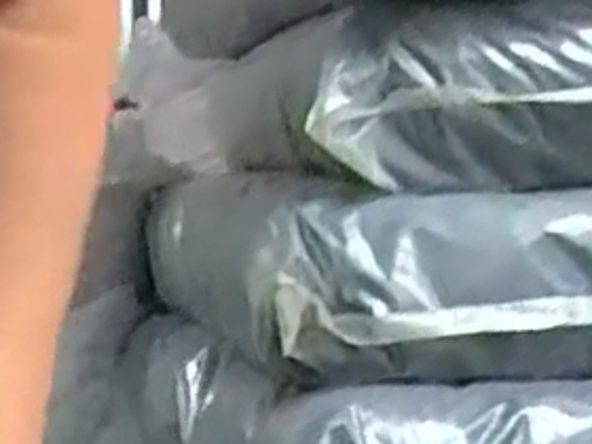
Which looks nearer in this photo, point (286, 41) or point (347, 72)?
point (347, 72)

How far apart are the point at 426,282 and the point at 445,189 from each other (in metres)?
0.11

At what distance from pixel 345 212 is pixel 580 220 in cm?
24.7

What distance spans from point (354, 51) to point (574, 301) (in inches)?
12.58

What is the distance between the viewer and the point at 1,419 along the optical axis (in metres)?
0.33

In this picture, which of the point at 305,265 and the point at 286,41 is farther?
the point at 286,41

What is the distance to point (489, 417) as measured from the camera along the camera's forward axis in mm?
1170

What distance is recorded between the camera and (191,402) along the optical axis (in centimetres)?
144.2

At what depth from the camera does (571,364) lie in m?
1.24

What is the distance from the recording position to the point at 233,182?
1.49 m

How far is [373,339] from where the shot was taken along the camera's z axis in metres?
1.19

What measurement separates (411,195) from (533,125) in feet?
0.45

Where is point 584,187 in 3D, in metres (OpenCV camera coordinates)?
(0.280, -0.034, 1.236)

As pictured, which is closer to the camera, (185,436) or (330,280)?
(330,280)

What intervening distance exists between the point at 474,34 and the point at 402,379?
0.37 metres

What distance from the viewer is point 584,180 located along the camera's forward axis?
1.26 m

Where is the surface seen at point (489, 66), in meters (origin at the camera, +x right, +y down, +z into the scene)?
(0.194, -0.156, 1.275)

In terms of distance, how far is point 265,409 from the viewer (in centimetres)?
127.0

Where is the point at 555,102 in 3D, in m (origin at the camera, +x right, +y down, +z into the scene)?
(0.254, -0.117, 1.247)

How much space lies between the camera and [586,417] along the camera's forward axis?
3.810 feet

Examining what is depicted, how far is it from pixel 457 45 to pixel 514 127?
0.11 metres
